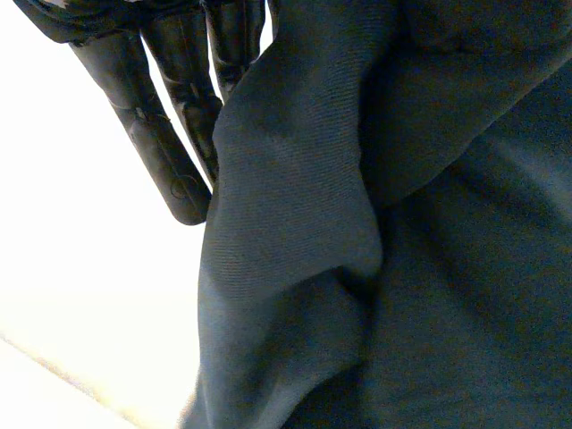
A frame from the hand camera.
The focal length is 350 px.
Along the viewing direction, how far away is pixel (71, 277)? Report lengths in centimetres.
42.4 centimetres from the camera.

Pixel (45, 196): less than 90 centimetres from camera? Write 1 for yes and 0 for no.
1

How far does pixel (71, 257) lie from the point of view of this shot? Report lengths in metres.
Looks like 0.423 metres.

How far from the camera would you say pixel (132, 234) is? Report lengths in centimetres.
The depth is 44.0 centimetres.

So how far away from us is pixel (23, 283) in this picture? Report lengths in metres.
Roughly 0.412 metres.

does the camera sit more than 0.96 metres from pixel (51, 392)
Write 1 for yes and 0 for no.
0

